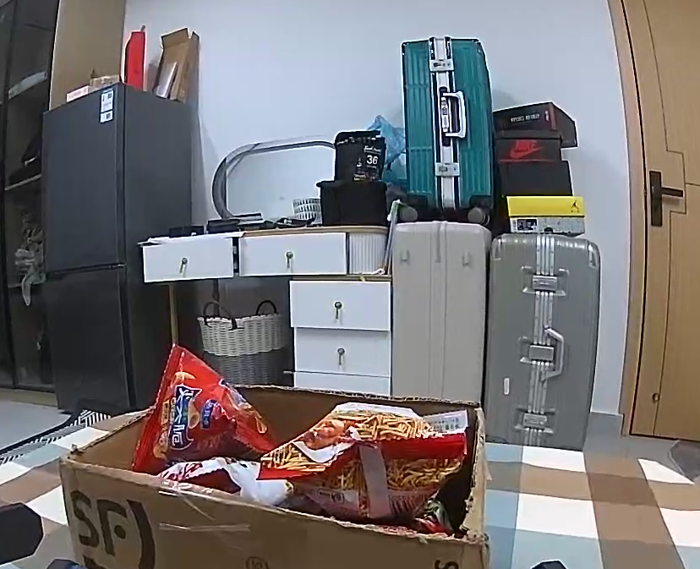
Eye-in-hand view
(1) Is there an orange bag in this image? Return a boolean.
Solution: True
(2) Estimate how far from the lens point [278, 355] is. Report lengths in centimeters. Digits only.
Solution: 197
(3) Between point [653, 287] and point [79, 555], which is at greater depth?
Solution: point [653, 287]
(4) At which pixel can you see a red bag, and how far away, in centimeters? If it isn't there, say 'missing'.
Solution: [191, 423], 25 centimetres
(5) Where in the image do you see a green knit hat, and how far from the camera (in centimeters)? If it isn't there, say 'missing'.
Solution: missing
